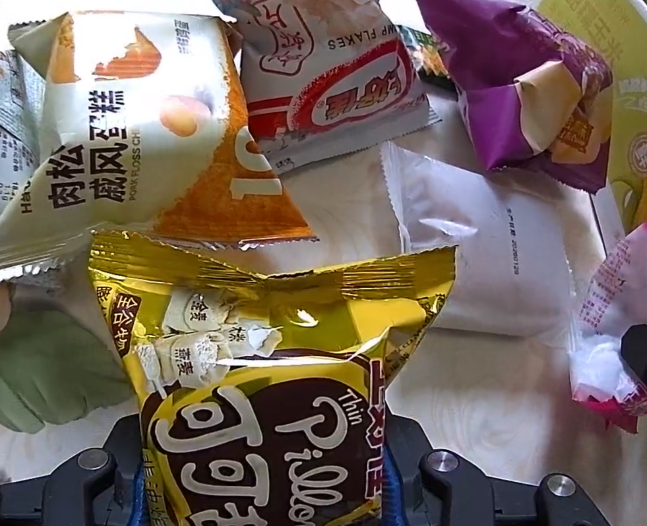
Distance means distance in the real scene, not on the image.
The estimated distance from the spot at x=408, y=99 to the spot at x=43, y=124 is 16.4 centimetres.
Taking the spot at x=209, y=219 as the reference, the spot at x=507, y=214 is farther away by 4.3 centimetres.
The spot at x=408, y=99 appears at a camera distance of 19.5 centimetres.
The distance from the camera to the spot at x=102, y=245 is 8.8 centimetres.
The camera sees the spot at x=43, y=124 at a depth of 9.7 centimetres.
The range from the camera to the spot at x=122, y=394 is 12.7 centimetres.
Measured from the camera, the spot at x=541, y=116 is 16.7 centimetres away.
